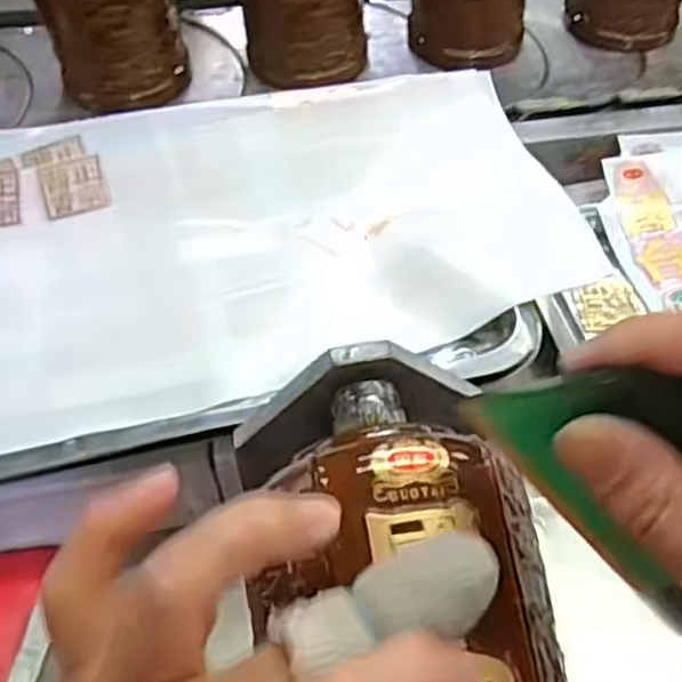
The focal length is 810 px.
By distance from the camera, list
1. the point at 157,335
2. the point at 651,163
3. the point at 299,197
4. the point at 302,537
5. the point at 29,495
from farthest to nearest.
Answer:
the point at 651,163
the point at 299,197
the point at 157,335
the point at 29,495
the point at 302,537

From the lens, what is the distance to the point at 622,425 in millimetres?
203

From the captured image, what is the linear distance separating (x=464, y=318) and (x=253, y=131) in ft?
0.586

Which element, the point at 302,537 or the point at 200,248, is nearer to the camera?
the point at 302,537

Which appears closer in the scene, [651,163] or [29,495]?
[29,495]

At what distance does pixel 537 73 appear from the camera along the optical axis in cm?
58.5

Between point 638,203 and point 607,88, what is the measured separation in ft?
0.377

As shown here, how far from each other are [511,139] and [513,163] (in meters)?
0.023

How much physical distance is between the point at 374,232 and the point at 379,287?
3.7 cm

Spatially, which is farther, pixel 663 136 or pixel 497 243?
pixel 663 136

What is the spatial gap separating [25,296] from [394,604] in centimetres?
29.8

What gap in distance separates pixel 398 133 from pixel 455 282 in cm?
11.7

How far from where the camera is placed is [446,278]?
1.342 feet

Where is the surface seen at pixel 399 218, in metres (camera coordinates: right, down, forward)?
(0.032, -0.067, 0.439)

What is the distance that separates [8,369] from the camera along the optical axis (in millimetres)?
394

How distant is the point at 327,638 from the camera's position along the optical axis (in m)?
0.197

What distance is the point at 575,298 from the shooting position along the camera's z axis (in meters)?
0.468

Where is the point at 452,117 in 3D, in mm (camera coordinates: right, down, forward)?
(67, -134, 475)

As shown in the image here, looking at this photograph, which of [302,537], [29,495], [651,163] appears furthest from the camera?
[651,163]

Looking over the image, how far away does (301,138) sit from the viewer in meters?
0.475

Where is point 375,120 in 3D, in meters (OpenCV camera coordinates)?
(0.020, -0.132, 0.478)

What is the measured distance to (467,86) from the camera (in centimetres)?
49.1

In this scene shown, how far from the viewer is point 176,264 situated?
0.434 m
